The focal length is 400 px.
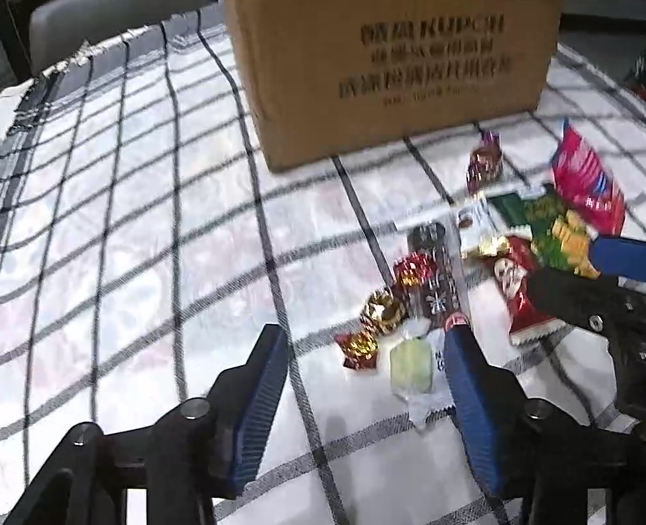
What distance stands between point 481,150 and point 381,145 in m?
0.072

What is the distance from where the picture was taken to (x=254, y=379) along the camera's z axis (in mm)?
96

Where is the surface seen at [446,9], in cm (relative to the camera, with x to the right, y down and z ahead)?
(7.1, -15.2, 19.5)

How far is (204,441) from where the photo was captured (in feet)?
0.246

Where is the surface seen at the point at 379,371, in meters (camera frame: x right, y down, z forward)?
(0.026, 0.052, 0.182)

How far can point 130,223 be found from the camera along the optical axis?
0.258 metres

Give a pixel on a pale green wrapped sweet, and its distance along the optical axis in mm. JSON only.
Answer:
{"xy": [411, 366], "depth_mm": 171}

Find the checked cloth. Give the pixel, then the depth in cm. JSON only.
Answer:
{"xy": [125, 208], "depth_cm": 26.8}

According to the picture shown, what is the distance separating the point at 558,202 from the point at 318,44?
17.4 centimetres

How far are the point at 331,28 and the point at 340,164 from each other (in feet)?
0.324

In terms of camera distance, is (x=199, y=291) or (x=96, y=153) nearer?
(x=199, y=291)

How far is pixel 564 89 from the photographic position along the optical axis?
314 millimetres

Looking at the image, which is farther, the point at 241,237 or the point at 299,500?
the point at 241,237

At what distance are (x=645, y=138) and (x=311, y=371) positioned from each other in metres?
0.350

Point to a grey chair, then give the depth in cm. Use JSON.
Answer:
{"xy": [118, 0], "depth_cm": 52.2}

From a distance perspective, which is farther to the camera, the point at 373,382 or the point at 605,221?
the point at 605,221

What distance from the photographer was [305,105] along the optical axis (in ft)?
0.751

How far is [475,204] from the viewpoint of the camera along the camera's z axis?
0.756 feet

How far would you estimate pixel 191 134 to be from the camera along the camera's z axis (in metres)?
0.312

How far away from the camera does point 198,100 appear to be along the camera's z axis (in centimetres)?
34.6
